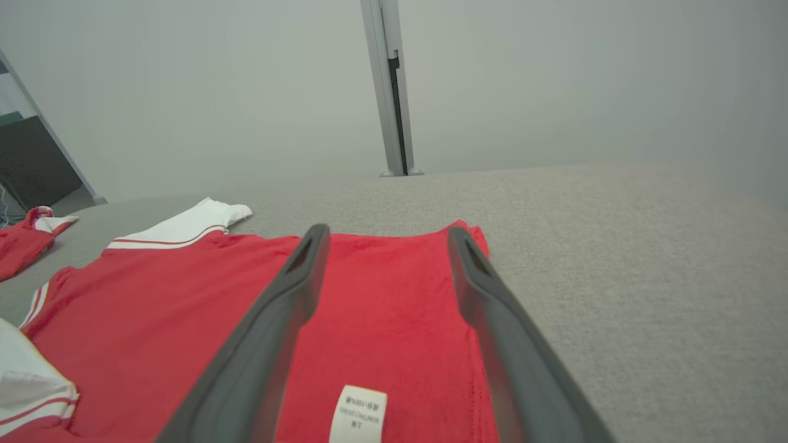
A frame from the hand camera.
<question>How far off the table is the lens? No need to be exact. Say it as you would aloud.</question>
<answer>One hundred seventy-five millimetres</answer>
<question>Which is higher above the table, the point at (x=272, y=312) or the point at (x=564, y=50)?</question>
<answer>The point at (x=272, y=312)</answer>
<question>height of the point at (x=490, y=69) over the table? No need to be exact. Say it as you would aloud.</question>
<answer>Seventy-seven millimetres</answer>
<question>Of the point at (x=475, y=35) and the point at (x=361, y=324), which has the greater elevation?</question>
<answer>The point at (x=475, y=35)</answer>
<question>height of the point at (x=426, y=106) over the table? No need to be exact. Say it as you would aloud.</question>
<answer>Eighteen millimetres</answer>
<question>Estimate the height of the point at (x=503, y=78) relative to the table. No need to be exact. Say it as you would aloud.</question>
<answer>Fifty-nine millimetres</answer>
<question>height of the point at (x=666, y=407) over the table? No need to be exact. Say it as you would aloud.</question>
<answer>Zero millimetres</answer>
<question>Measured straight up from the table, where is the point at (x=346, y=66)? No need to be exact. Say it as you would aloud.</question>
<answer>One hundred twelve millimetres</answer>
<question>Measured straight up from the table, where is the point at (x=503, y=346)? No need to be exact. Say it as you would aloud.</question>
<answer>One hundred twelve millimetres</answer>
